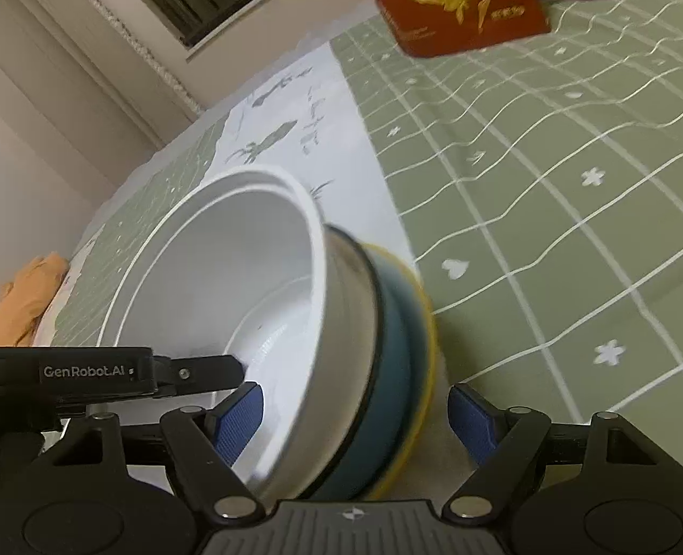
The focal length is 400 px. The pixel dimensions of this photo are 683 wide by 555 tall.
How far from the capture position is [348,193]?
34.0 centimetres

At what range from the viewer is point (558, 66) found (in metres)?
0.286

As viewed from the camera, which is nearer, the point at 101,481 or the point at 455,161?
the point at 101,481

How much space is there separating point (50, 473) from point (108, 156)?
7.316 ft

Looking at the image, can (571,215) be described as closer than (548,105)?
Yes

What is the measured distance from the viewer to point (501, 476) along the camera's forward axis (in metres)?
0.061

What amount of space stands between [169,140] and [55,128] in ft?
2.339

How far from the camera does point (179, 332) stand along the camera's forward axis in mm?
159

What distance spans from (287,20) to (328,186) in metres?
1.887

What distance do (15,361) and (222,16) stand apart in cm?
224.1

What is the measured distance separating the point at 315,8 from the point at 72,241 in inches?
63.56

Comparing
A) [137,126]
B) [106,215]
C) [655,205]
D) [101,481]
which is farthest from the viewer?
[137,126]

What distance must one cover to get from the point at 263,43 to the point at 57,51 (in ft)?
4.049

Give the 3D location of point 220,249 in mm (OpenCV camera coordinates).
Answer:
(-47, -11, 151)

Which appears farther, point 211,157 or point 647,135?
point 211,157

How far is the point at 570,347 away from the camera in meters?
0.153

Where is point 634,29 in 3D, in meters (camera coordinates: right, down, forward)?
(0.280, -0.247, 0.252)

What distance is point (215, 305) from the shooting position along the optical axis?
16.1 centimetres

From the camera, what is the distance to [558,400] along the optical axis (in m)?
0.142

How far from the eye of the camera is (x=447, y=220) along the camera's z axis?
0.824 feet

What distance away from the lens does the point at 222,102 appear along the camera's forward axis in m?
1.202

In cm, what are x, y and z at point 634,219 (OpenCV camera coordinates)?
(14.7, -3.1, 16.1)

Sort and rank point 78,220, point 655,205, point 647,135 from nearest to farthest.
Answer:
point 655,205 < point 647,135 < point 78,220
